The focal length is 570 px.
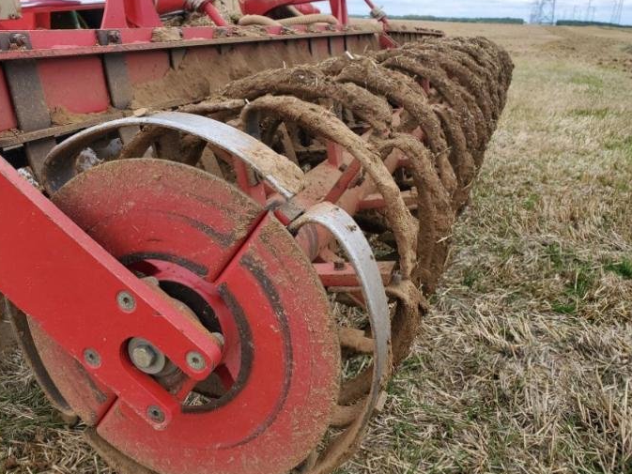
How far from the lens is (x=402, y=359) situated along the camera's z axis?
4.96ft

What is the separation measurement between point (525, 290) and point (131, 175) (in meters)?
2.13

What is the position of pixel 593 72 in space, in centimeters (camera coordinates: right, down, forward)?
(628, -373, 1300)

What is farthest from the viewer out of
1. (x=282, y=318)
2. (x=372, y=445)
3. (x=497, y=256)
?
(x=497, y=256)

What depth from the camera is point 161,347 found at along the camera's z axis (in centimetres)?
117

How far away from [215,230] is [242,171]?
19 cm

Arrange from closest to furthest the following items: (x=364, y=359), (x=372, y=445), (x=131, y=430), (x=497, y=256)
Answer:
(x=131, y=430), (x=372, y=445), (x=364, y=359), (x=497, y=256)

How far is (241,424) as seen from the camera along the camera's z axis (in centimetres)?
131

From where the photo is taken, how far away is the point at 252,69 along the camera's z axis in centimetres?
276

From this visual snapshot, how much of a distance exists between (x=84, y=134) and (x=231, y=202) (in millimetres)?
395

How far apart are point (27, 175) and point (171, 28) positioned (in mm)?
799

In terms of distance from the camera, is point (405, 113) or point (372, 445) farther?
point (405, 113)

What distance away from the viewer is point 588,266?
9.61 ft

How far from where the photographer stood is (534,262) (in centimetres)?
298

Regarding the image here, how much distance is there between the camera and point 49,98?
1666mm

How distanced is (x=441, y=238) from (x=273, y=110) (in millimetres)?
707

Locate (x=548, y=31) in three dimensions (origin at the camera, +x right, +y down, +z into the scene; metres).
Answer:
(17.31, -15.30, 42.46)

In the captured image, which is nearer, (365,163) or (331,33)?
(365,163)

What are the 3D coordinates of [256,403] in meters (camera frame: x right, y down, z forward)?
(-0.13, 0.37, 1.28)

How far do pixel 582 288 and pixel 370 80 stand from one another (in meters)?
1.56

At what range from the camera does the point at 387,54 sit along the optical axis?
105 inches

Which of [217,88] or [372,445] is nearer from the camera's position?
[372,445]

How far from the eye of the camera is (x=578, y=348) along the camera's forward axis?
2.33m
